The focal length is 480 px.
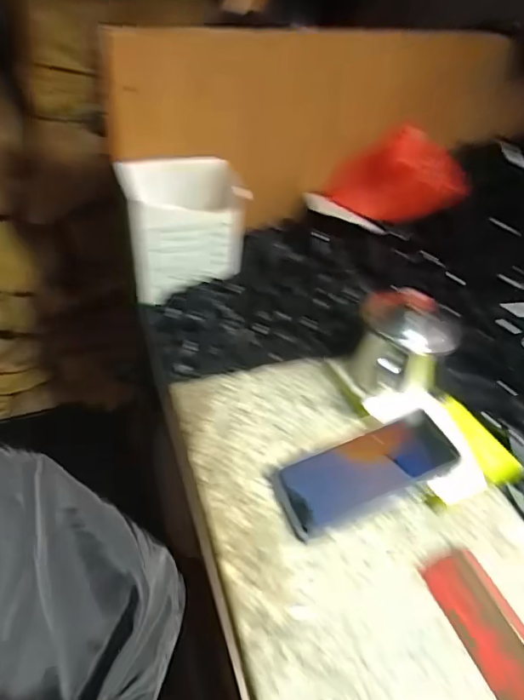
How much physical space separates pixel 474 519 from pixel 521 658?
112mm

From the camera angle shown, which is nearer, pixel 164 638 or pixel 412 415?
pixel 164 638

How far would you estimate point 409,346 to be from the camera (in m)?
0.421

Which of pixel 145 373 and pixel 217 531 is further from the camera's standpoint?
pixel 145 373

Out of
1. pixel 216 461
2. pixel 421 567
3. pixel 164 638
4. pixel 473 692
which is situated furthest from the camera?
pixel 216 461

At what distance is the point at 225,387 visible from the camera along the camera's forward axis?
0.499 metres

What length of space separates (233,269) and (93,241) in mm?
503

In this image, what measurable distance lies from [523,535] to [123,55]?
58.5 centimetres

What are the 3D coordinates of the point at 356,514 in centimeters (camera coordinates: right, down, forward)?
(7.7, 13.4, 38.8)

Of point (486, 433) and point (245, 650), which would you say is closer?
point (245, 650)

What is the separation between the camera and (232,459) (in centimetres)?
43.1

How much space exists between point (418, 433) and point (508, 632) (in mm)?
157

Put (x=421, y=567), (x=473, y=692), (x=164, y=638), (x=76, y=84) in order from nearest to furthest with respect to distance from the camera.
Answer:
(x=164, y=638)
(x=473, y=692)
(x=421, y=567)
(x=76, y=84)

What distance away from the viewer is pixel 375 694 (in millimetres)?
312

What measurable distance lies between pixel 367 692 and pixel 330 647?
1.31 inches

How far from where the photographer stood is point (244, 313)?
22.82 inches

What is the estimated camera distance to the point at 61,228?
0.953 metres

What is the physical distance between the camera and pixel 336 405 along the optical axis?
0.491 meters

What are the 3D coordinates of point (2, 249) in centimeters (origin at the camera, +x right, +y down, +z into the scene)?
(-54.1, -21.0, 99.1)

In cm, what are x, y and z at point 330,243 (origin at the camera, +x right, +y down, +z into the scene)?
(8.8, -13.6, 61.0)

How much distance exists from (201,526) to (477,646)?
215 millimetres

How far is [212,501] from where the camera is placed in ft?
1.315

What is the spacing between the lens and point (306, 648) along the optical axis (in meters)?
0.325
